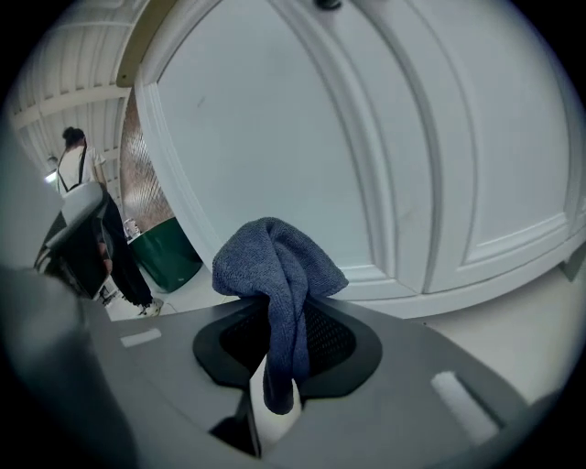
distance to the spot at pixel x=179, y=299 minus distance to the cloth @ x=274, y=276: 704 millimetres
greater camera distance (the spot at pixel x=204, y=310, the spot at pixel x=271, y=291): the spot at pixel x=271, y=291
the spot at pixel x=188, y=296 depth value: 815 millimetres
